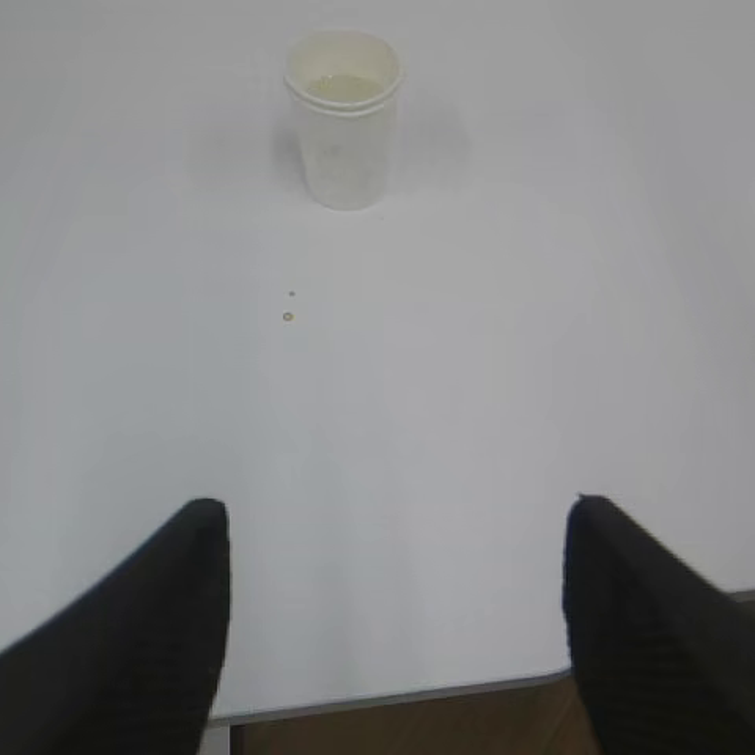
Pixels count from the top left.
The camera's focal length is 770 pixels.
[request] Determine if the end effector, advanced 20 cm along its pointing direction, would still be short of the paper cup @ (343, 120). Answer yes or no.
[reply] Yes
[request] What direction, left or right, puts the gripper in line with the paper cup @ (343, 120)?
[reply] Left
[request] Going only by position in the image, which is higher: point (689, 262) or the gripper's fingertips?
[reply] Point (689, 262)
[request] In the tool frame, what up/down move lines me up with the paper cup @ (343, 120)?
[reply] 3.8 cm up
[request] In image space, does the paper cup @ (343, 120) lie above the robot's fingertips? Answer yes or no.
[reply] Yes
